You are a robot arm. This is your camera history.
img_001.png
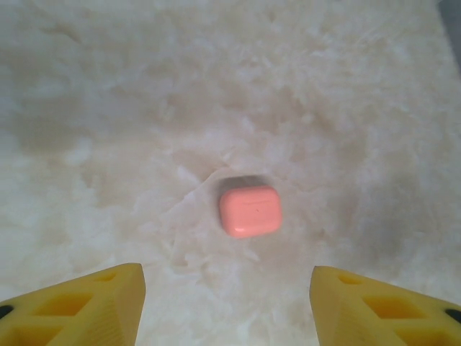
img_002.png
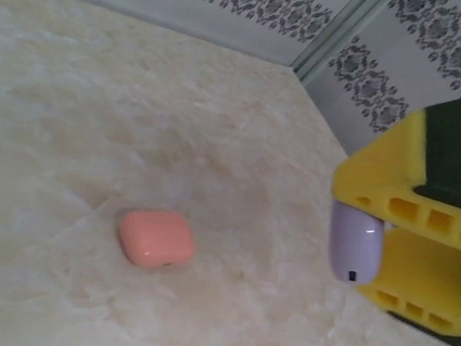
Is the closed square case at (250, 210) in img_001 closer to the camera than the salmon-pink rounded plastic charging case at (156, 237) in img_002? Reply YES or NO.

YES

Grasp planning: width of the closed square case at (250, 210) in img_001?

59 millimeters

